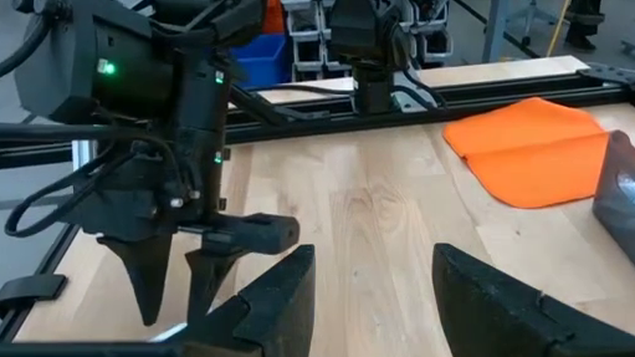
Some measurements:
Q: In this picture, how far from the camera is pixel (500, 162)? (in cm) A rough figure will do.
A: 47 centimetres
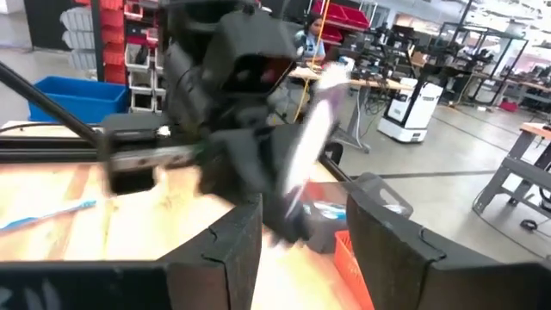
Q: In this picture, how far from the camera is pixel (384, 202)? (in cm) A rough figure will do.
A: 55 centimetres
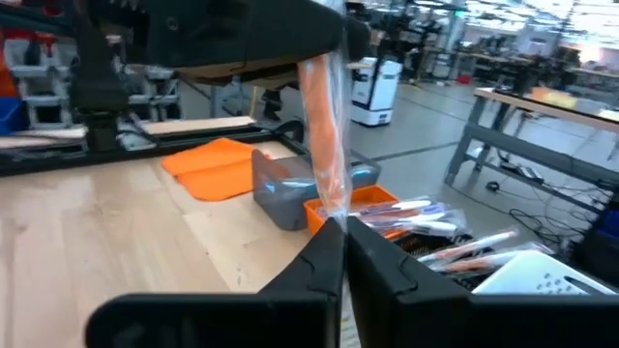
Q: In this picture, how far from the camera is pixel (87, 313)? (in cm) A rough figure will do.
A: 31 centimetres
